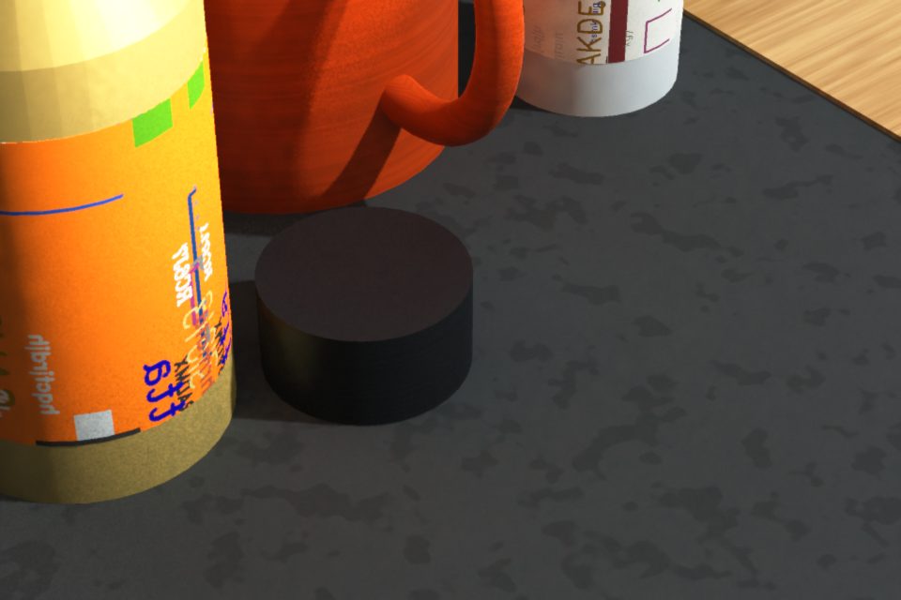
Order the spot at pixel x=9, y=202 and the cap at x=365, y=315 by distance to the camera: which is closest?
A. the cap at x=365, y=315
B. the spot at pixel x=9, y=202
B. the spot at pixel x=9, y=202
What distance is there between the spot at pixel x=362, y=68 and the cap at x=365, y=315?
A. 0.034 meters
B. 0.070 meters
B. 0.070 meters
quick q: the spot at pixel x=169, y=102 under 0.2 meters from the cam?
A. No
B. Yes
A. No
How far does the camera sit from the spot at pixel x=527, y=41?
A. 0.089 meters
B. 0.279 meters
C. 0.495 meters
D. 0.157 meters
C. 0.495 meters
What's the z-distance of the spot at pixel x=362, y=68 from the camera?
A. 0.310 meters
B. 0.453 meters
B. 0.453 meters
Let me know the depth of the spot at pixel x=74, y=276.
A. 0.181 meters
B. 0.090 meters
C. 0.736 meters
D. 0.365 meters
D. 0.365 meters
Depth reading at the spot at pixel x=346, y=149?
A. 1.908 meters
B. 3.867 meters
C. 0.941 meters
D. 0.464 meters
D. 0.464 meters
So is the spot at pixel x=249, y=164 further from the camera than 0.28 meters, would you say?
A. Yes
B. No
A. Yes
